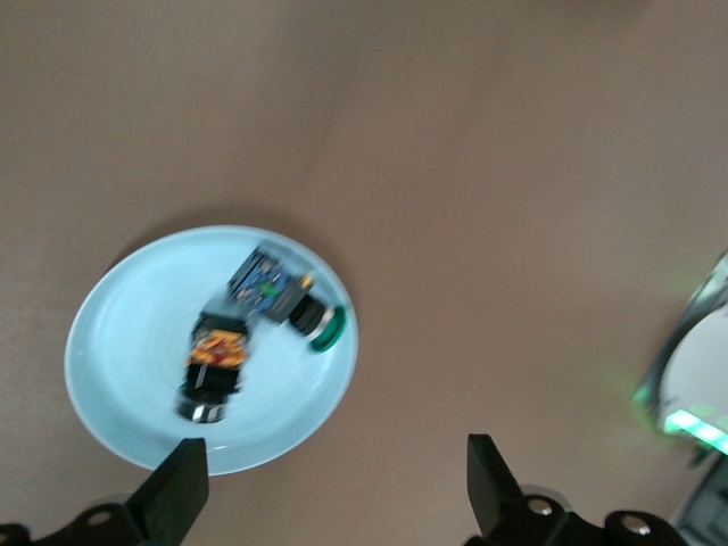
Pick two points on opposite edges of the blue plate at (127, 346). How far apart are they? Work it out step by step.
Physical span ≈ 18.7 cm
Edge pixels: (69, 334), (353, 364)
Span in the image = √((353 - 69)² + (364 - 334)²) = 286 px
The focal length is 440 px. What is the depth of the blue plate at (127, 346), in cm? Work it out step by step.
Depth = focal length · physical span / span in the image = 440 · 18.7 / 286 = 28.8 cm
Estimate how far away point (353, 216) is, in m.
0.32
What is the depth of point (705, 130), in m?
0.42
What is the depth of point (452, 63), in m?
0.31
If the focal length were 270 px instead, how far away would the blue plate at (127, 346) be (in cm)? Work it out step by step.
Depth = focal length · physical span / span in the image = 270 · 18.7 / 286 = 17.7 cm
